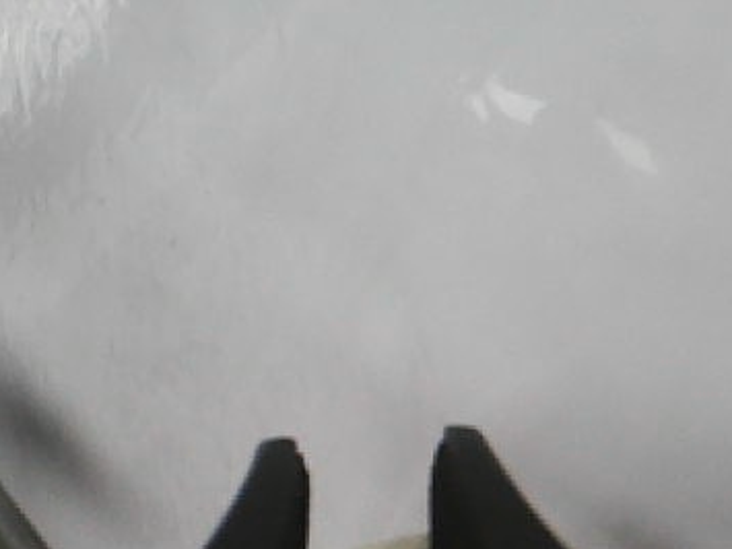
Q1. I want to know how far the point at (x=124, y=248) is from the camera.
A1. 12.5in

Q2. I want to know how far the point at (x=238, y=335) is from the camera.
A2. 10.9in

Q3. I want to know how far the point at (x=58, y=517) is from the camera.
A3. 13.9in

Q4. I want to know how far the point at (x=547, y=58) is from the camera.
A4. 8.0in

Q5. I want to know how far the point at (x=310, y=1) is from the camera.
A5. 9.9in

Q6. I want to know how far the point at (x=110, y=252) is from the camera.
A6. 12.8in

